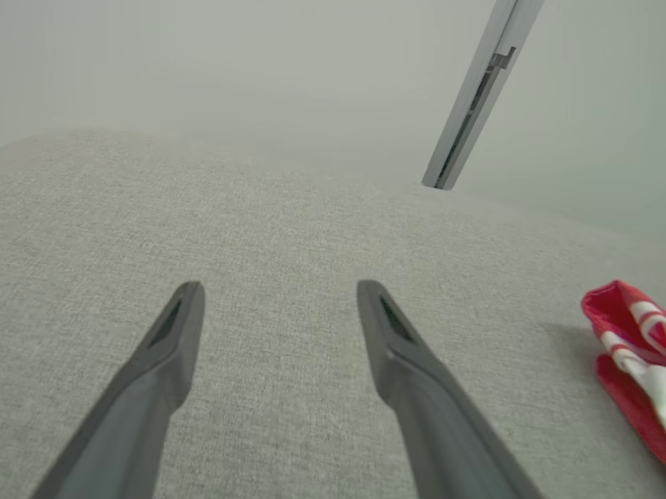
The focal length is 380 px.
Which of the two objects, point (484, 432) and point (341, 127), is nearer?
point (484, 432)

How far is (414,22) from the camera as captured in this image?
67.5 centimetres

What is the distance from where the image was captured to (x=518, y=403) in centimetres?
21.1

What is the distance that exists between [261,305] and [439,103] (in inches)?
25.90

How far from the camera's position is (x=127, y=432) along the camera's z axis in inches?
2.34

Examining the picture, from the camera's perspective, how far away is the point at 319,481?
0.506 ft

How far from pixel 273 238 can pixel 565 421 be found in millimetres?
209

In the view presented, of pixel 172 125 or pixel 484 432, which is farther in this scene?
pixel 172 125

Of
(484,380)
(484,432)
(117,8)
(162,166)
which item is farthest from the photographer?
(117,8)

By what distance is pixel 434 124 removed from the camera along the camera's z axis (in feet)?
2.53

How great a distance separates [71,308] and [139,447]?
16.9 cm

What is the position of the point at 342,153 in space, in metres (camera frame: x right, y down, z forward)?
(0.018, -0.197, 0.804)

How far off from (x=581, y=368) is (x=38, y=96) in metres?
1.00

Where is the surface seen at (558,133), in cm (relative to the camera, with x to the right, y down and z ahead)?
(42.8, -22.1, 77.7)

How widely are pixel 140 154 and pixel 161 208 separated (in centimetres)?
12.4

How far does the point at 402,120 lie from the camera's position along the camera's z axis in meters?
0.77

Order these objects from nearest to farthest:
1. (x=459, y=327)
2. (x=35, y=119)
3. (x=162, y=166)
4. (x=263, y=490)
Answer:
(x=263, y=490), (x=459, y=327), (x=162, y=166), (x=35, y=119)

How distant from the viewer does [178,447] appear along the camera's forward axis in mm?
149

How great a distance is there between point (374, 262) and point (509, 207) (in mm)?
244

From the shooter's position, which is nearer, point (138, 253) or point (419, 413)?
point (419, 413)

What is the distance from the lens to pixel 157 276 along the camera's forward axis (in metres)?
0.22

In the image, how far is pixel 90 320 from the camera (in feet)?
0.61

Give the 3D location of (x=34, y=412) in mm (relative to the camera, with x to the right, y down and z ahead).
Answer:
(-126, 69, 144)
